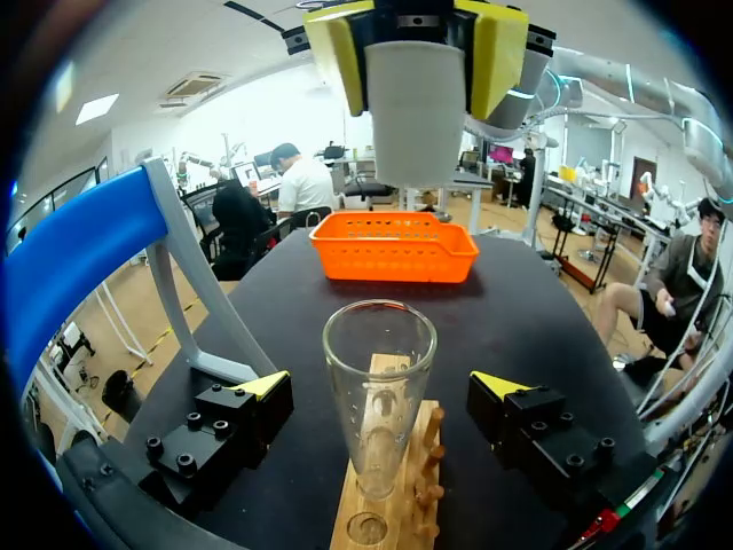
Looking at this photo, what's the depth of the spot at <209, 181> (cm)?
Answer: 250.3
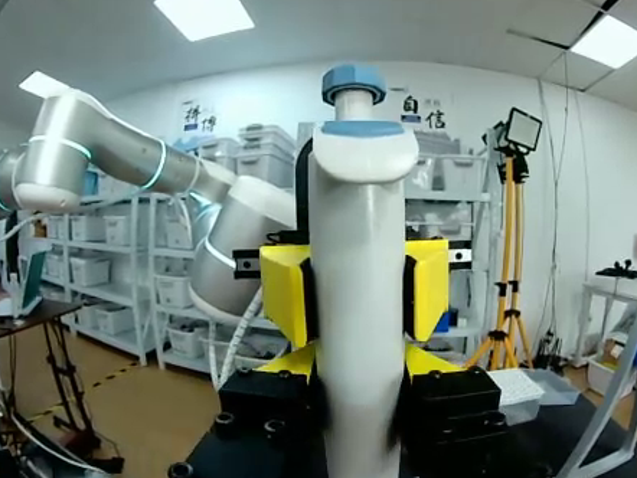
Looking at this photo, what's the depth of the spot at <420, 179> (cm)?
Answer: 175.2
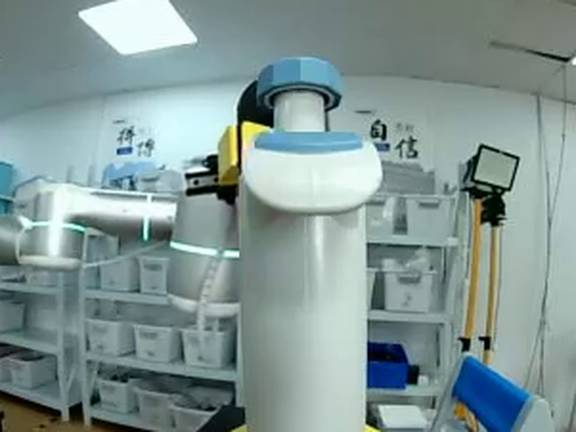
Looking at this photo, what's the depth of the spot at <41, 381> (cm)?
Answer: 260.7
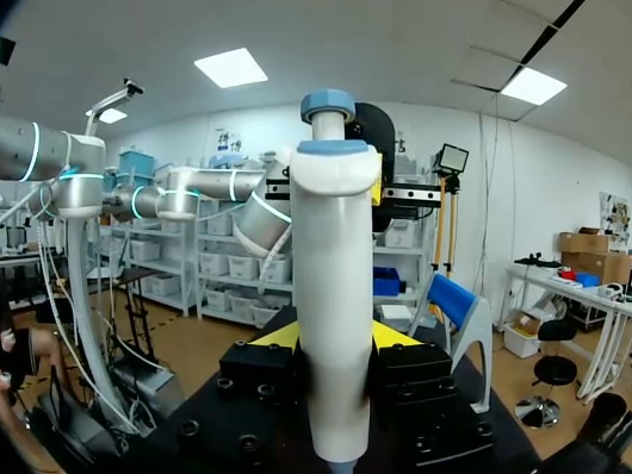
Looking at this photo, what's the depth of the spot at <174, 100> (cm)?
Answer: 255.6
